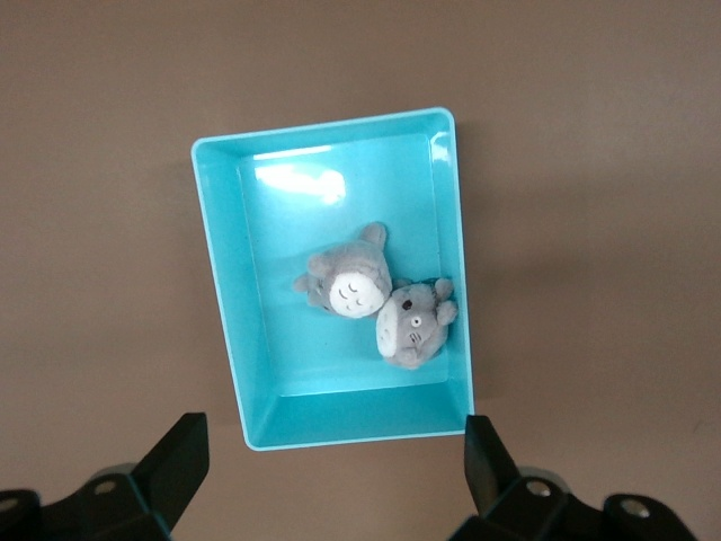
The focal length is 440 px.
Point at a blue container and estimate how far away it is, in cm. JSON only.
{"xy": [286, 194], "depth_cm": 50.3}
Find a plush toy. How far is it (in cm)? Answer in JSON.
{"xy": [346, 281], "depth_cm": 44.2}
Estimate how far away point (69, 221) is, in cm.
51.5
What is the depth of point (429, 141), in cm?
48.5
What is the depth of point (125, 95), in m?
0.484
